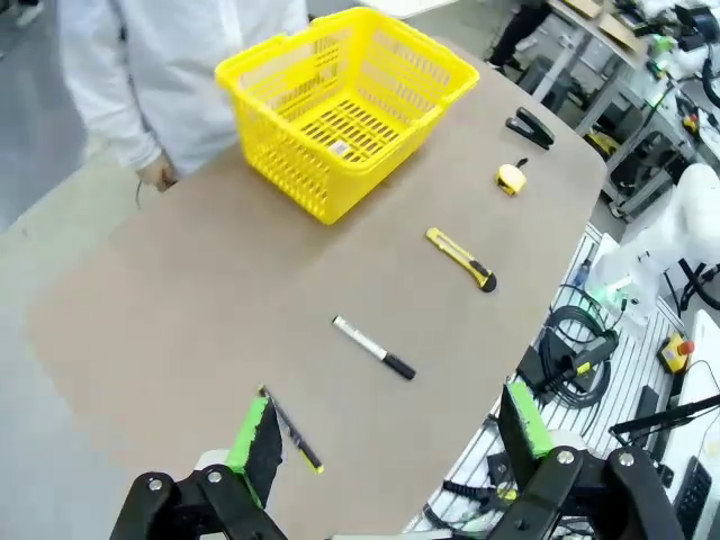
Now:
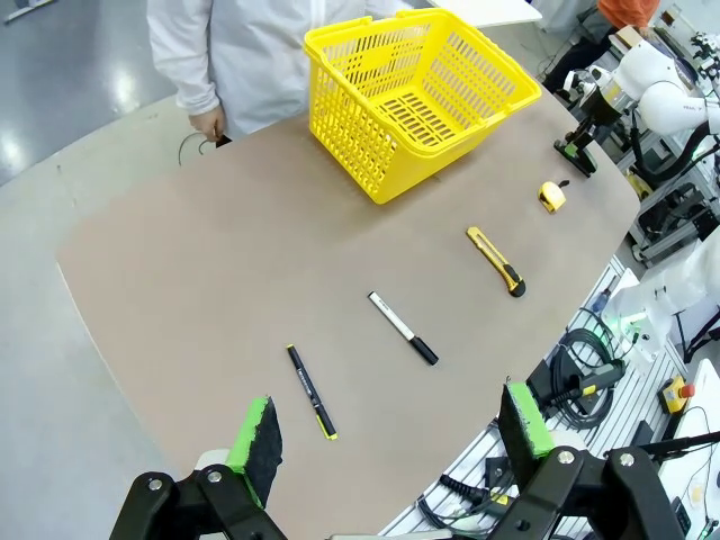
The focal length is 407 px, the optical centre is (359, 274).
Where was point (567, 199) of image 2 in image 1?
[528, 178]
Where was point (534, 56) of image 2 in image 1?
[478, 31]
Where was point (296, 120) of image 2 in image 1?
[233, 152]
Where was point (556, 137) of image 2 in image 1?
[507, 115]
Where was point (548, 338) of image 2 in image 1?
[528, 327]
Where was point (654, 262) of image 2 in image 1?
[633, 216]
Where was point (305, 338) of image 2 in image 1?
[275, 377]
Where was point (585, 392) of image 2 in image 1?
[580, 370]
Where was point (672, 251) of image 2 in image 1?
[650, 201]
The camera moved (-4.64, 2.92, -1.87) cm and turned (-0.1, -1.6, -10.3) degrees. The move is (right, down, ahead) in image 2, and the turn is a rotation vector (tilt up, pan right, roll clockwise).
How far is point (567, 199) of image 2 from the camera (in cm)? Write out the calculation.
Same point in image 1: (528, 178)
Lens distortion: too large to triangulate
Estimated depth ≈ 80.1 cm
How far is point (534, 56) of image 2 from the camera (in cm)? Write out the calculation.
Same point in image 1: (478, 31)
Lens distortion: too large to triangulate
Estimated depth ≈ 288.2 cm
